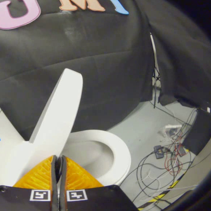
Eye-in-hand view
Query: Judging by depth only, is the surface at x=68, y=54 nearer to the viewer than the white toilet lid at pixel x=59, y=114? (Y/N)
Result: N
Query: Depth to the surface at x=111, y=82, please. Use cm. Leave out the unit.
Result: 78.4
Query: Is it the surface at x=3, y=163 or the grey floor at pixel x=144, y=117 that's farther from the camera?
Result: grey floor at pixel x=144, y=117
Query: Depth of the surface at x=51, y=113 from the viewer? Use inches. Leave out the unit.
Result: 4.8
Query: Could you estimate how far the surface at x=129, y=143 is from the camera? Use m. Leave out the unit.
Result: 0.816
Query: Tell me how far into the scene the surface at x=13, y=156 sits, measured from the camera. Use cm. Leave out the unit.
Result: 30.7
